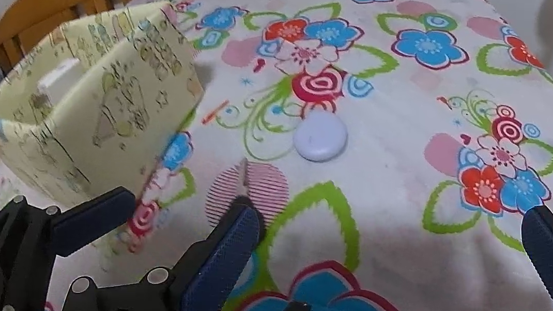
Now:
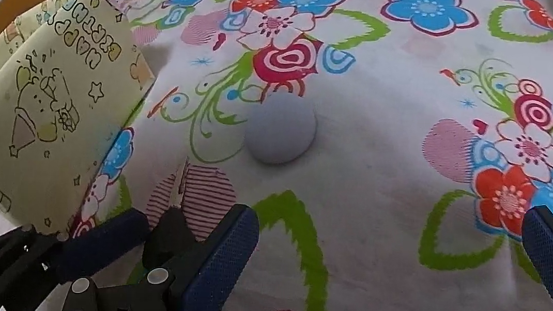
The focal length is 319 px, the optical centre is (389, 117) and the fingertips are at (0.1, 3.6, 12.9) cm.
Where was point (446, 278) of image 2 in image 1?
[441, 239]
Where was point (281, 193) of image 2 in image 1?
[324, 182]
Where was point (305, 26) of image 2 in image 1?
[330, 57]
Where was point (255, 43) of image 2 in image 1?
[291, 69]
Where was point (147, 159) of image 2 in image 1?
[208, 156]
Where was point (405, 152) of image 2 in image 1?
[411, 155]
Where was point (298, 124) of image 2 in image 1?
[333, 134]
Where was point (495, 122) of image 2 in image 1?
[477, 136]
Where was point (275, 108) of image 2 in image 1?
[314, 122]
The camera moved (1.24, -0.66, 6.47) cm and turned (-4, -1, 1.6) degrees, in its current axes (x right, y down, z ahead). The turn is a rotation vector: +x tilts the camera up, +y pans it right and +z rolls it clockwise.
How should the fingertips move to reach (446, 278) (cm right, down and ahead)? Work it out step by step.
In image 1: (441, 239)
Lens distortion: too large to triangulate
Depth by eye ≈ 11.4 cm
Right of the camera ≈ 2.3 cm
Down from the camera ≈ 6.4 cm
From the fingertips = (right, down, depth) − fingertips = (2.3, 6.4, 11.4) − (0.1, 3.6, 12.9) = (2.2, 2.8, -1.5) cm
Would closing now pinch that exact spot? no
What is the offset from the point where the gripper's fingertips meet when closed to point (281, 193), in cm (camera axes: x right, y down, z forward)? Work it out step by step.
In image 1: (324, 182)
Lens distortion: too large to triangulate
Depth by eye ≈ 14.1 cm
Right of the camera ≈ -5.1 cm
Down from the camera ≈ 3.6 cm
From the fingertips = (right, down, depth) − fingertips = (-5.1, 3.6, 14.1) − (0.1, 3.6, 12.9) = (-5.2, 0.0, 1.2) cm
Would closing now pinch that exact spot? no
